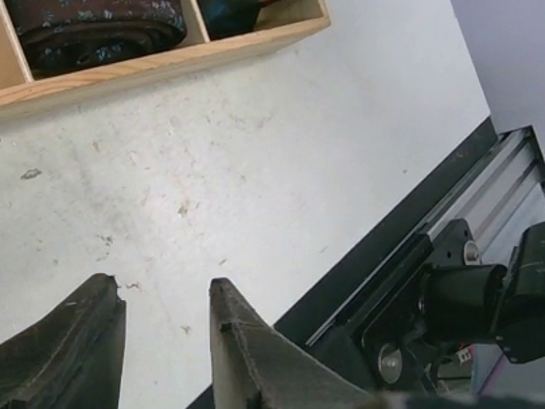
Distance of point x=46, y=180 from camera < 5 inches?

no

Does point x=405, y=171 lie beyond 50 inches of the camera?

no

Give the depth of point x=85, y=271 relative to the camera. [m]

0.293 metres

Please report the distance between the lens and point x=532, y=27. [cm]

66.1 centimetres

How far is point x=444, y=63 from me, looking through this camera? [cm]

60.8 centimetres

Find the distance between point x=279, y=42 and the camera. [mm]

377 millimetres

